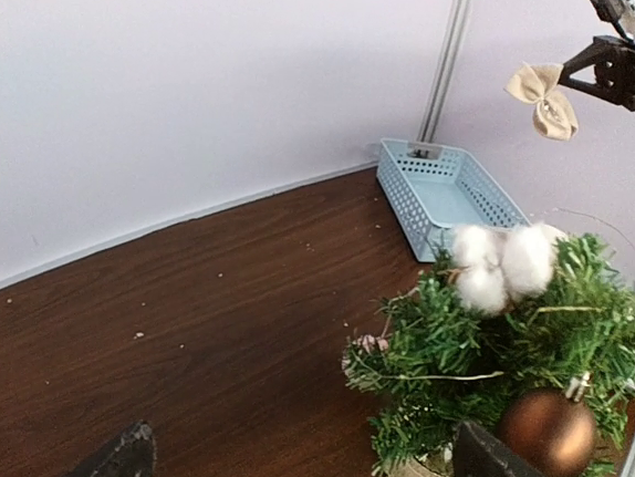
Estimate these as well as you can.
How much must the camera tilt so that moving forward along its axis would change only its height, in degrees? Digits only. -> 52
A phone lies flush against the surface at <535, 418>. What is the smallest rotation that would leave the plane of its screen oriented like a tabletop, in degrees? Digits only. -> 37
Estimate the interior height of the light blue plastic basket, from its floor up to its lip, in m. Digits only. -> 0.080
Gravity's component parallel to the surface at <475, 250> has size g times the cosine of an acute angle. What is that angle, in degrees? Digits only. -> 54
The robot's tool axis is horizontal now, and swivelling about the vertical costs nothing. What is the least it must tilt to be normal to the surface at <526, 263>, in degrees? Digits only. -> 35
